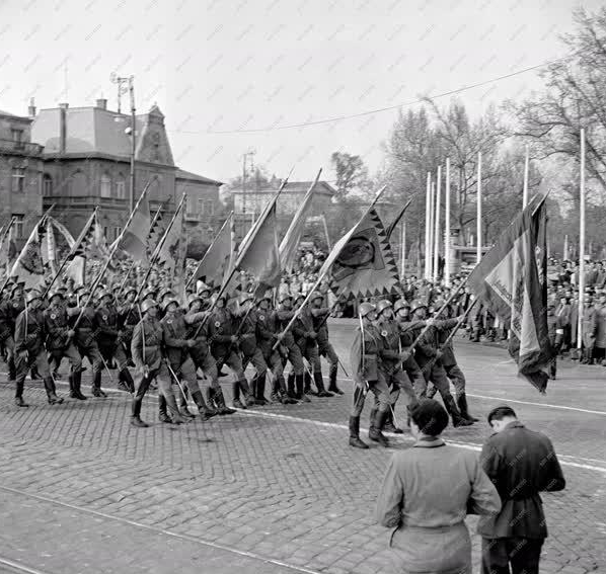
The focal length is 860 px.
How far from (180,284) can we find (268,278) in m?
3.61

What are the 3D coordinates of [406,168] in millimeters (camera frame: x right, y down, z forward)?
(5881, -6715, 48546)

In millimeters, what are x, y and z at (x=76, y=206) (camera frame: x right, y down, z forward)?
(-18566, -6646, 70007)

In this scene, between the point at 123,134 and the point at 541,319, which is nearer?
the point at 541,319

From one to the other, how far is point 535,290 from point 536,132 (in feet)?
74.0

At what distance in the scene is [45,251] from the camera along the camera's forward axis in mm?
23777

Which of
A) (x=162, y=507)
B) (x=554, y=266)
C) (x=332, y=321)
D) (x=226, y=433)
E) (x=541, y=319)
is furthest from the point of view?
(x=554, y=266)

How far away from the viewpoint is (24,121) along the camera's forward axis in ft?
206

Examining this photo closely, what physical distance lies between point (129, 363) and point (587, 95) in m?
19.4

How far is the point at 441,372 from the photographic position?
1249 centimetres

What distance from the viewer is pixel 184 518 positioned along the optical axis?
7783 millimetres

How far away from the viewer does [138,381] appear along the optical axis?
11955 mm

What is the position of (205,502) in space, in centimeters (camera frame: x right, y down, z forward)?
(-94, 208, 826)

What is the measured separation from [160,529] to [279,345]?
698 centimetres

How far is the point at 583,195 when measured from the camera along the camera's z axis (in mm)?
22640

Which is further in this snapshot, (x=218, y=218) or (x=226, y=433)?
(x=218, y=218)

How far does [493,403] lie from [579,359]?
8.01 meters

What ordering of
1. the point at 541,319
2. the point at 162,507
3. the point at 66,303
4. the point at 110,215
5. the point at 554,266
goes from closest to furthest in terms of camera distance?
the point at 162,507, the point at 541,319, the point at 66,303, the point at 554,266, the point at 110,215

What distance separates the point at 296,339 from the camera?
591 inches

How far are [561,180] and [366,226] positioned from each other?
21233 millimetres

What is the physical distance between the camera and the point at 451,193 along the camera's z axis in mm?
46082

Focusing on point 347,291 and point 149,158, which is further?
point 149,158

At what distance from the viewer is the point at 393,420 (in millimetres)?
12170
